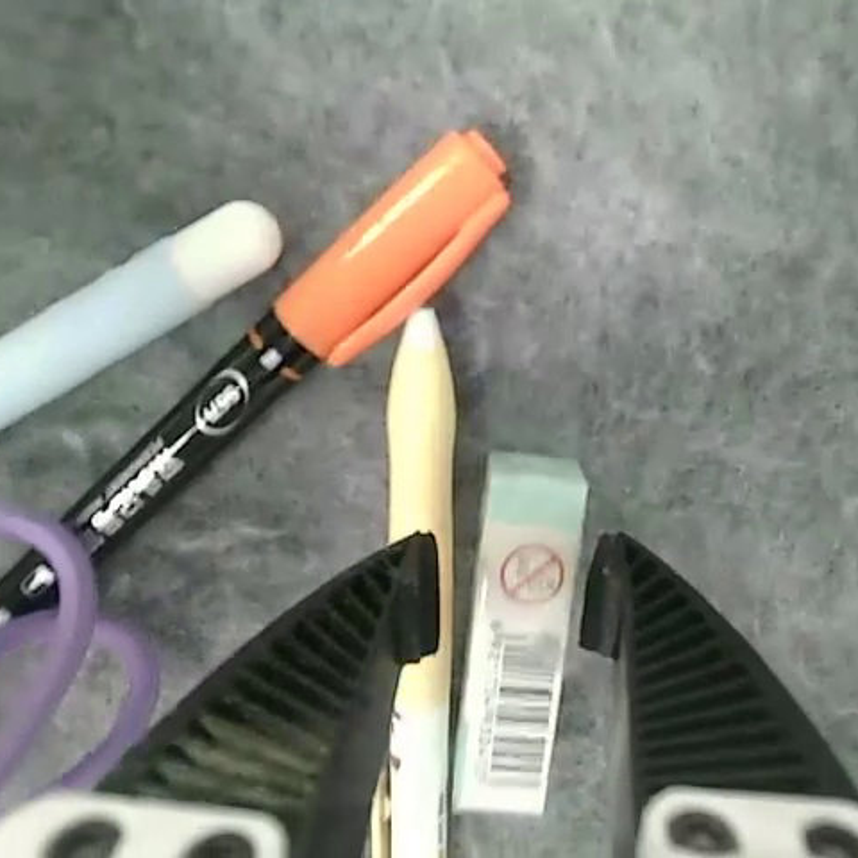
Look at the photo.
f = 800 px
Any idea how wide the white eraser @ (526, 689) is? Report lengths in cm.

1.6

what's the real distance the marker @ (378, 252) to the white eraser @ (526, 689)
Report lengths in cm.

7.3

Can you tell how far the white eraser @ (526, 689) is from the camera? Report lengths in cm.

13.0

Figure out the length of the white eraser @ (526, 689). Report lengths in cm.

6.0

